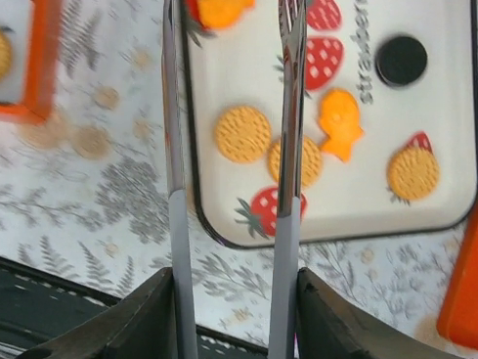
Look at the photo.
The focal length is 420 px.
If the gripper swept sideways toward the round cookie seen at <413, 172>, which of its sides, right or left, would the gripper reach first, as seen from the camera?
left
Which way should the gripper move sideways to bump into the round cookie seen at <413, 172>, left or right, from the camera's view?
right
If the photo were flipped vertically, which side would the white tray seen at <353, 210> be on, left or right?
right
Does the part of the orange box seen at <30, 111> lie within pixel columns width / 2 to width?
no
